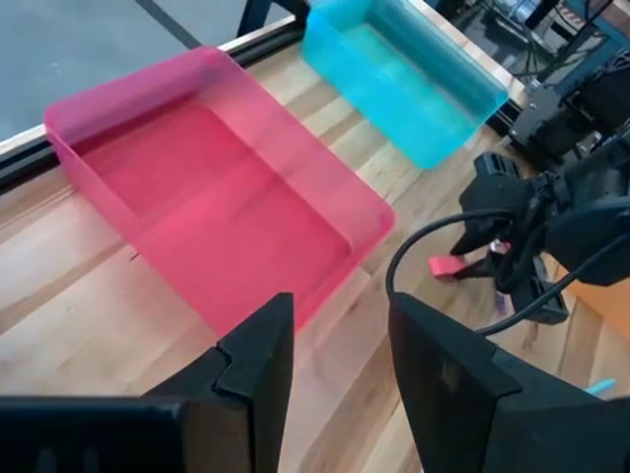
(1) How wide does the pink bin measure in m?
Solution: 0.267
